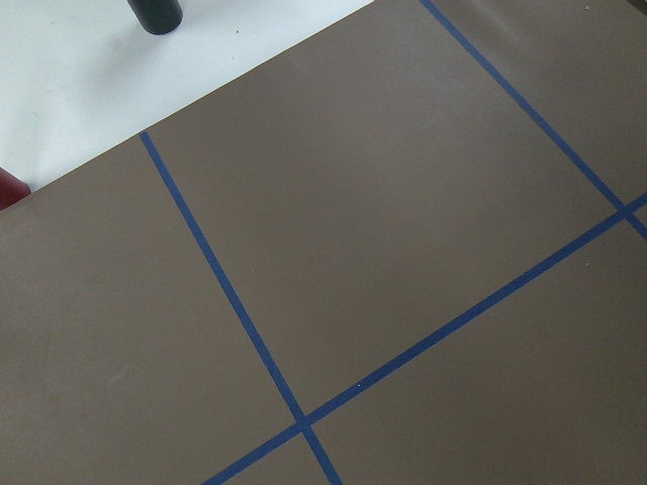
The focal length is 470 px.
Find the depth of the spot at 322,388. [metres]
Roughly 0.47 m.
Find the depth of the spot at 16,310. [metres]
Roughly 0.53 m.
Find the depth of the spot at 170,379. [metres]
Roughly 0.49 m.
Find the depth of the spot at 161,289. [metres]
Roughly 0.52 m.
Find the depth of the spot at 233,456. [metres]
Roughly 0.46 m.
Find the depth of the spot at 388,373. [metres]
Roughly 0.47 m.
